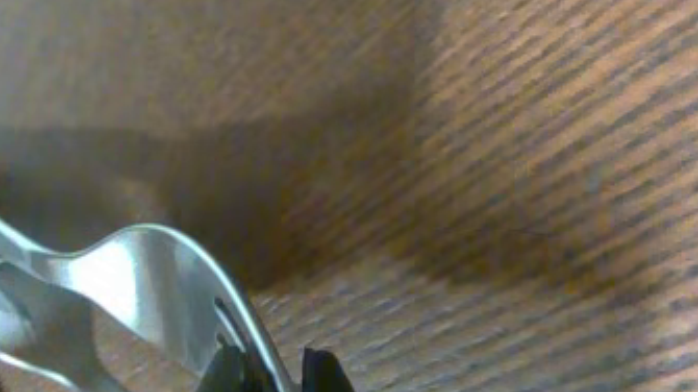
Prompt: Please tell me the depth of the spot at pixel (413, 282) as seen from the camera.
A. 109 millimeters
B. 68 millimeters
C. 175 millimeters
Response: A

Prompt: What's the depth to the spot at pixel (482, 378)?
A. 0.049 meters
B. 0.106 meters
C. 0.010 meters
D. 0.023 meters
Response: B

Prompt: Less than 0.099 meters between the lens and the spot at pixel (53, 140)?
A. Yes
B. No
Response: B

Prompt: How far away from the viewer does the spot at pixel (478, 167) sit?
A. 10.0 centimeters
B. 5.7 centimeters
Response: A

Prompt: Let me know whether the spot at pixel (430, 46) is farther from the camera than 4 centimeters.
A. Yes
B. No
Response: A

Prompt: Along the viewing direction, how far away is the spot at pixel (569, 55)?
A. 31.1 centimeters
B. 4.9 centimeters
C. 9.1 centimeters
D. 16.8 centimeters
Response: C

